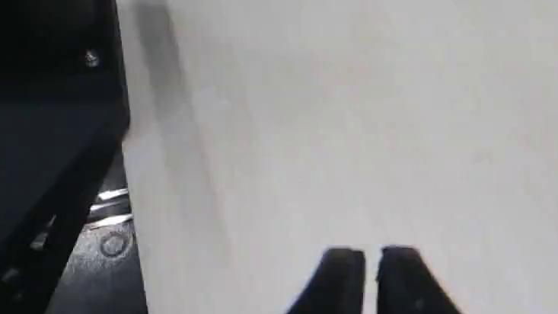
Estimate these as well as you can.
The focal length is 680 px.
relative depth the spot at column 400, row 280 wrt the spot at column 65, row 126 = -29.0 cm
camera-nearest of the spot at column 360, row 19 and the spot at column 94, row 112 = The spot at column 94, row 112
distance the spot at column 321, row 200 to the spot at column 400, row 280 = 29.6 cm
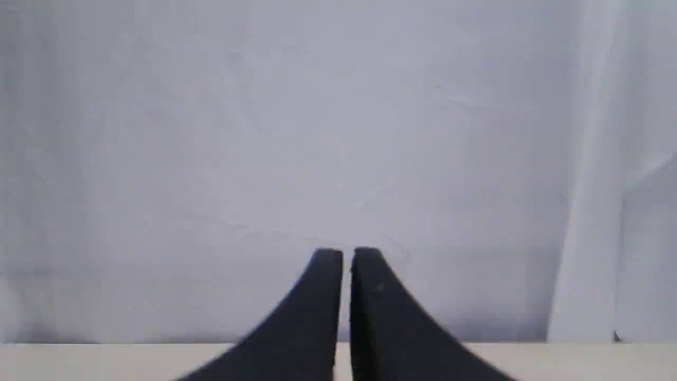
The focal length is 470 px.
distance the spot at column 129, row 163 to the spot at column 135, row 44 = 16.6 cm
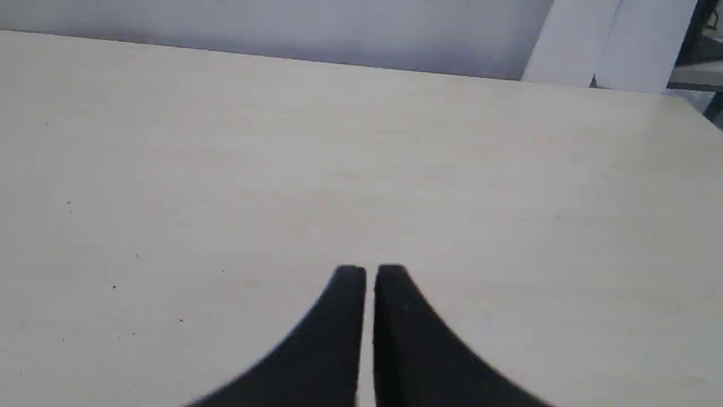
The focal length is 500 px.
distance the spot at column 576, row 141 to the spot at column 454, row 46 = 21.7 cm
